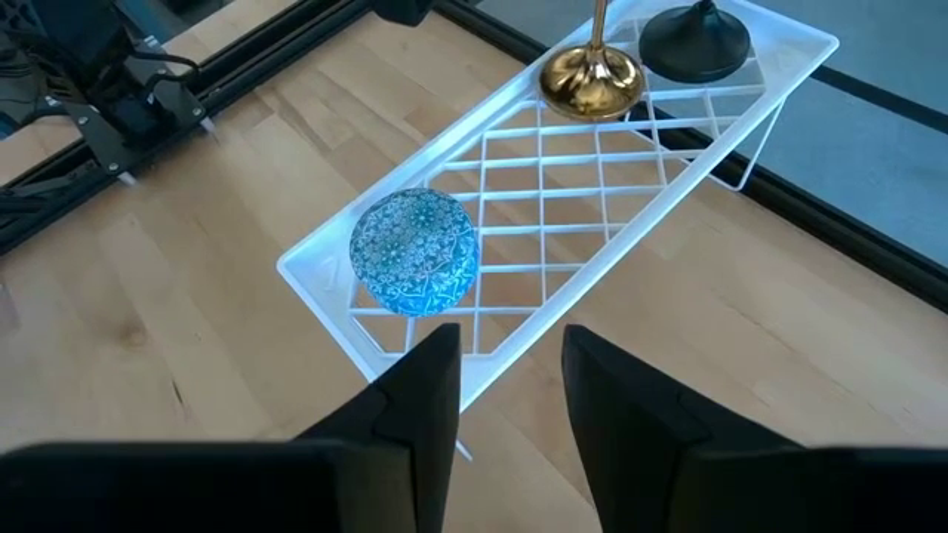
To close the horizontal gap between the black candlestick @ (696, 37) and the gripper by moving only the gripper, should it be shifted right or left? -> Right
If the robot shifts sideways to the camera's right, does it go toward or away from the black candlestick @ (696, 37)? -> Toward
